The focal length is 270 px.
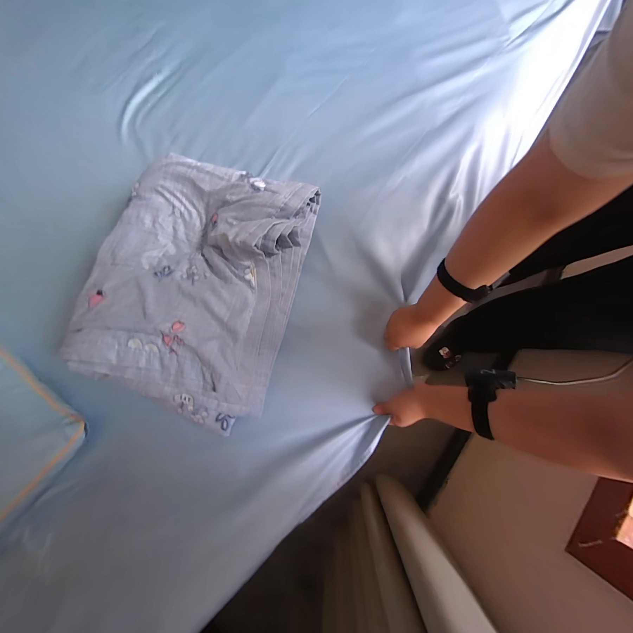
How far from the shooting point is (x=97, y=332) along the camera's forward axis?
461 millimetres

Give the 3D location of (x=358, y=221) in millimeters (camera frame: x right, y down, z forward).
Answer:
(92, -210, 585)

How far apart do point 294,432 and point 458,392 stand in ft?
0.98

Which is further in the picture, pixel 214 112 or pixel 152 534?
pixel 214 112

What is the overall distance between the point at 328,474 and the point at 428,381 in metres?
0.57

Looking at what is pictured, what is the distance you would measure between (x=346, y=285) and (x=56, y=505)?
68.3 centimetres

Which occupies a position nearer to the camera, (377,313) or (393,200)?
(377,313)

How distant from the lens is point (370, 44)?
2.351 ft

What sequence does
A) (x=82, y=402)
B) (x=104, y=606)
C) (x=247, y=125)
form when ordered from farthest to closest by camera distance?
(x=247, y=125)
(x=82, y=402)
(x=104, y=606)

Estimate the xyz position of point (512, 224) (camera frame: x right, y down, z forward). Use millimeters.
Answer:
(217, -102, 294)

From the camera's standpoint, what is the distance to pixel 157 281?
500mm

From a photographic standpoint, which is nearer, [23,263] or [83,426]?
[83,426]

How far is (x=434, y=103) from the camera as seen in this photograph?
0.64 meters

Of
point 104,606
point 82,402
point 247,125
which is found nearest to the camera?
point 104,606

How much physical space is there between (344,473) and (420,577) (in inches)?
7.35

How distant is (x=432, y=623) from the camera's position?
1.160ft

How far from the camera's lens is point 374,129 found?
0.65 m

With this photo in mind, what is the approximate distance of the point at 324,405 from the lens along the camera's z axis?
52.6 centimetres

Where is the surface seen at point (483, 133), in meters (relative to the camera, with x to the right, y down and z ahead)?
(0.386, -0.422, 0.615)

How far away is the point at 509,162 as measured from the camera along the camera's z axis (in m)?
0.64

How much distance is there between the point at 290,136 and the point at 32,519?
0.95m

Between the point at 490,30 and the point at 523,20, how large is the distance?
7.5 centimetres

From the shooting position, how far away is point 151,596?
44.7 cm
